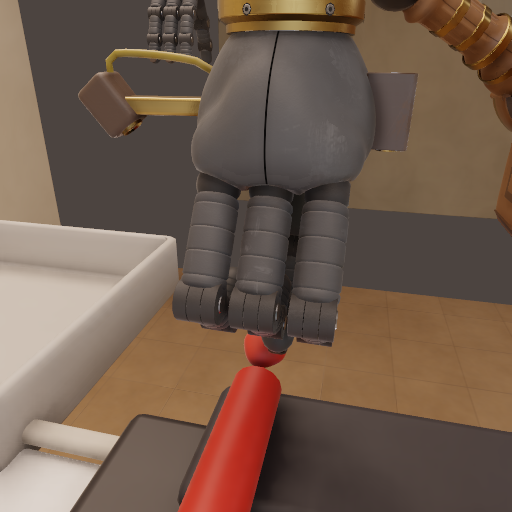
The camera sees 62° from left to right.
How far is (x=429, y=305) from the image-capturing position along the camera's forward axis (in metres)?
2.412

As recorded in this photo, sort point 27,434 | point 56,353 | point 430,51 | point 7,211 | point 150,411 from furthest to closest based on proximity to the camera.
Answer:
point 430,51
point 150,411
point 7,211
point 56,353
point 27,434

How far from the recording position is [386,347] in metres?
2.045

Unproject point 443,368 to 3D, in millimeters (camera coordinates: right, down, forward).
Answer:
(843, 506, 1904)

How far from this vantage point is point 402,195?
3.920 m

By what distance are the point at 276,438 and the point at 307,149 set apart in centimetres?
17.3

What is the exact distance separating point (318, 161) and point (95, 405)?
5.836ft

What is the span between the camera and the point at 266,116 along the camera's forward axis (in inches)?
5.92

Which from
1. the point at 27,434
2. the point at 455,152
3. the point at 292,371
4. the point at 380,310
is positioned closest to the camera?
the point at 27,434

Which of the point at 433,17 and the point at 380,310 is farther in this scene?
the point at 380,310

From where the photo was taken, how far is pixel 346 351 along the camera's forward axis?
6.608 ft

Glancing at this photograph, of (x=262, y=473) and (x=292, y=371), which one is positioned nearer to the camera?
(x=262, y=473)

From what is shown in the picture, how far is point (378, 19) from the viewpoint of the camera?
134.66 inches

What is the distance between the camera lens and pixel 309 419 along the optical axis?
0.261 meters

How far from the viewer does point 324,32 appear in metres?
0.159

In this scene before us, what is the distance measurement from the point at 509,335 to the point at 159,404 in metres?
1.740

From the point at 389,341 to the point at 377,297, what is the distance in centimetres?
44.4

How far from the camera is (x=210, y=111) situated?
6.69 inches

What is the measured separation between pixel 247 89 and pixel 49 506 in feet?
1.002

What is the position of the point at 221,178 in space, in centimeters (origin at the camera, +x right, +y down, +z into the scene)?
(-1.4, -3.1, 16.9)

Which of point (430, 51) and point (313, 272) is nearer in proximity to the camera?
point (313, 272)

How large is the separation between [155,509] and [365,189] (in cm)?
397.5

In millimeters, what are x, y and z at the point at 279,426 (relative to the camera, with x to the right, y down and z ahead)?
(14, 103, 256)
